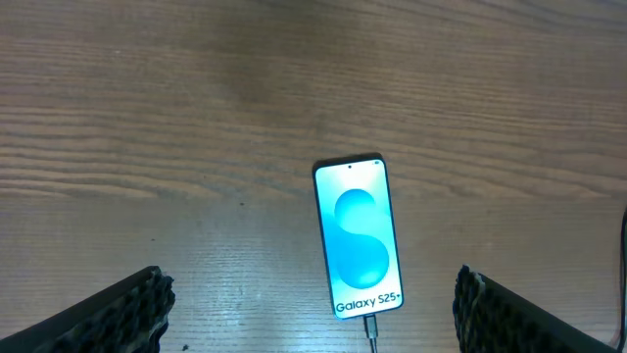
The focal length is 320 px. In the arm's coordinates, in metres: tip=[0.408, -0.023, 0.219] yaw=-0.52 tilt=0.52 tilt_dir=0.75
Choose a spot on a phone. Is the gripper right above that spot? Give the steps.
Phone: at (356, 217)
Going straight down, the gripper lands at: (277, 218)
Gap right in the image ≈ 0.078 m
Gap up in the image ≈ 0.001 m
Image right, in the arm's axes = (cos(yaw), sin(yaw)) = (cos(-0.52), sin(-0.52)) = (0.868, -0.497)
Image up, in the arm's axes = (-sin(yaw), cos(yaw)) = (0.497, 0.868)
Move = gap right × image right + gap up × image up = 0.078 × (0.868, -0.497) + 0.001 × (0.497, 0.868) = (0.068, -0.038) m
Target = tip + move = (0.408, -0.023) + (0.068, -0.038) = (0.476, -0.061) m
Length of the move = √(0.068² + (-0.038)²) = 0.078 m
Lined up (within 0.02 m)? 0.078 ≥ 0.02, so no
